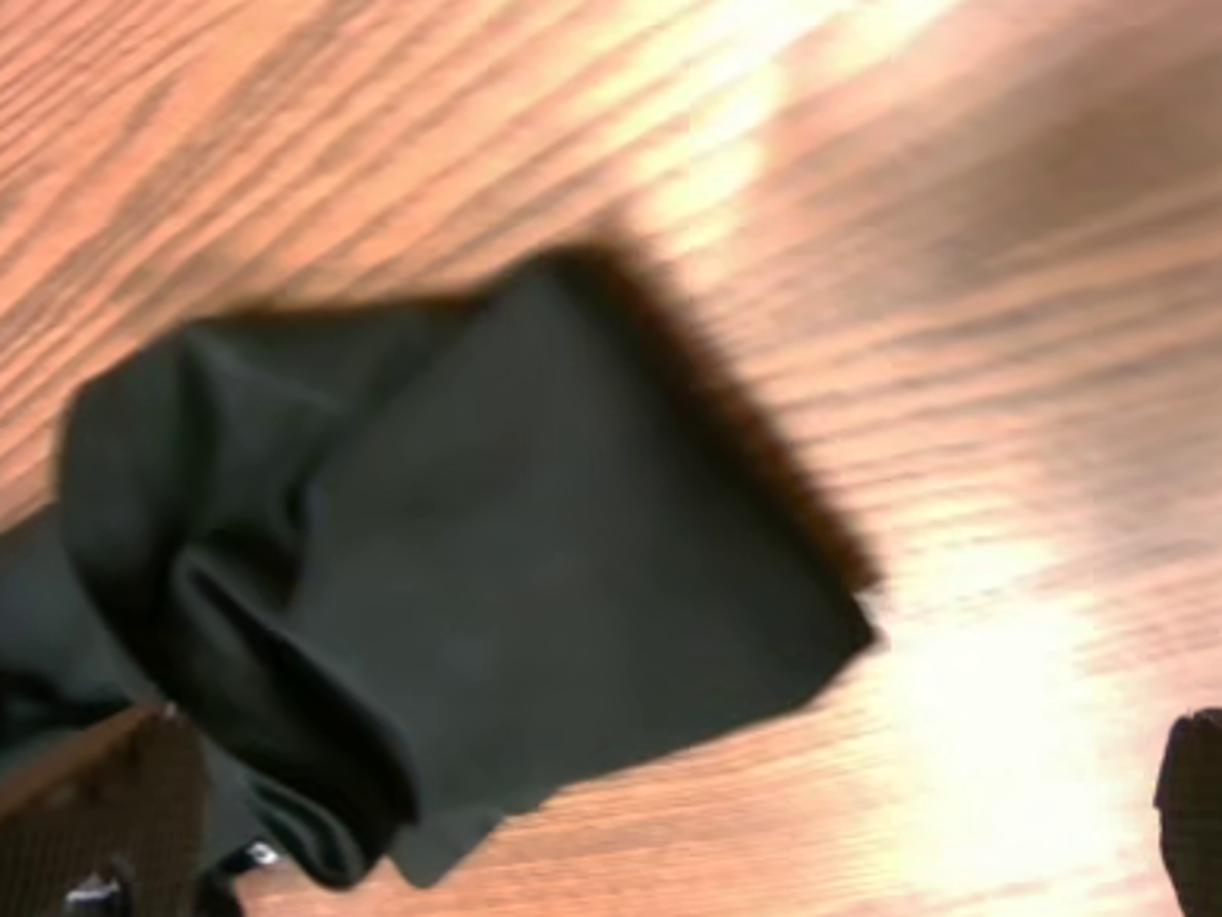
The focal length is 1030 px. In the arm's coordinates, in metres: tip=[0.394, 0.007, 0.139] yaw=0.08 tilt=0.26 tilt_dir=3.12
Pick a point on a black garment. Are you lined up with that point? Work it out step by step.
Black garment: at (414, 543)
Where the gripper would land: (855, 293)
Offset right in the picture ≈ -0.102 m
Offset up in the picture ≈ -0.068 m
Picture right, in the arm's axes = (cos(yaw), sin(yaw)) = (cos(0.08), sin(0.08)) = (0.997, 0.080)
Picture up, in the arm's axes = (-sin(yaw), cos(yaw)) = (-0.080, 0.997)
Move = offset right × picture right + offset up × picture up = -0.102 × (0.997, 0.080) + (-0.068) × (-0.080, 0.997) = (-0.096, -0.076) m
Goal = tip + move = (0.394, 0.007) + (-0.096, -0.076) = (0.298, -0.069) m
Distance to move = √((-0.096)² + (-0.076)²) = 0.122 m
Lined up (within 0.02 m)? 0.122 ≥ 0.02, so no
